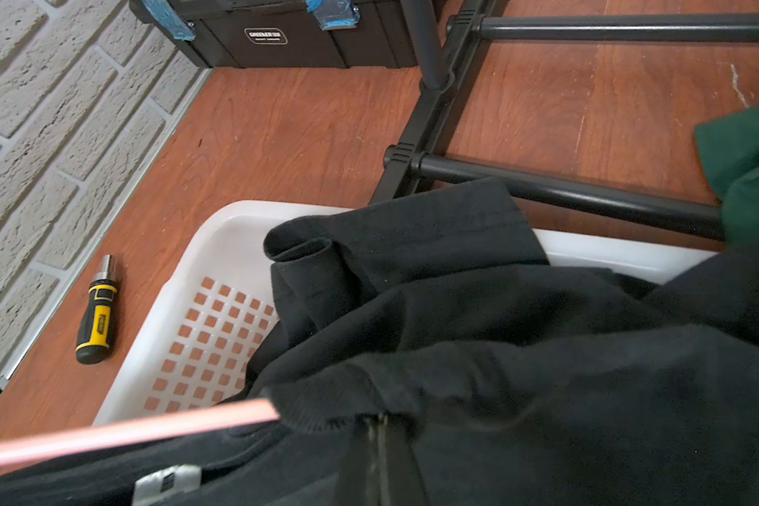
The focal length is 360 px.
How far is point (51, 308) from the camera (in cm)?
47.8
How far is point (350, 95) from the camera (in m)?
0.427
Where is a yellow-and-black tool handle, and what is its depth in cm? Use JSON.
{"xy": [94, 348], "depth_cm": 35.9}
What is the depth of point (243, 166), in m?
0.439
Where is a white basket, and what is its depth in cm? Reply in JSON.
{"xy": [211, 317], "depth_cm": 25.4}
